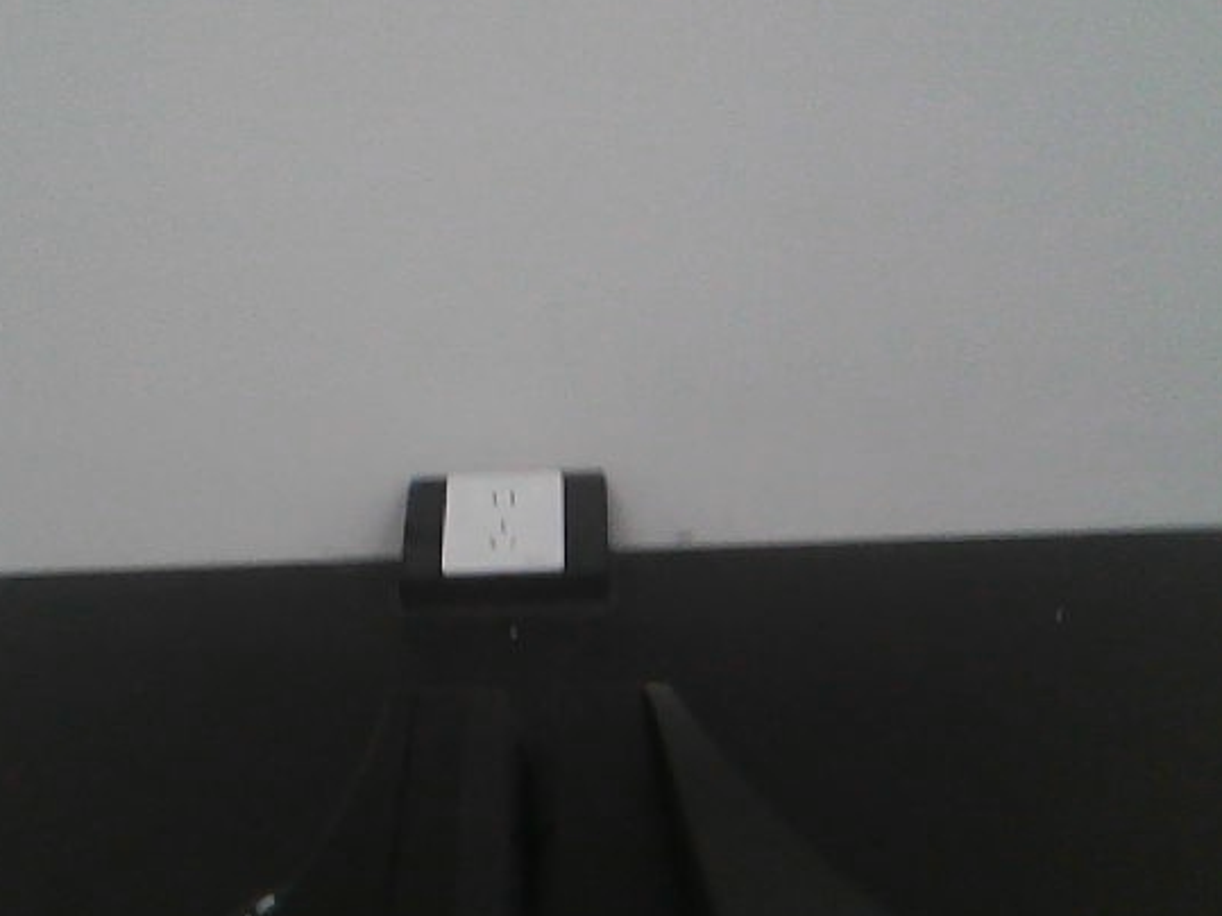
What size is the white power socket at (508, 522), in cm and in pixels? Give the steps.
True size ≈ 8.4 cm
Endpoints: (445, 522), (563, 522)
Size in pixels = 563 - 445 = 118 px
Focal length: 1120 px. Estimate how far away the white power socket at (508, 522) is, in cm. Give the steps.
Depth = focal length * true size / size in pixels = 1120 * 8.4 / 118 = 79.7 cm
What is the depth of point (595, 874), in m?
0.090
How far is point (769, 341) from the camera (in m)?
0.784
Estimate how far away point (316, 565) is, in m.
0.857
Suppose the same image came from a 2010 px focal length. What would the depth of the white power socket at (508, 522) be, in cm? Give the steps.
Depth = focal length * true size / size in pixels = 2010 * 8.4 / 118 = 143.1 cm
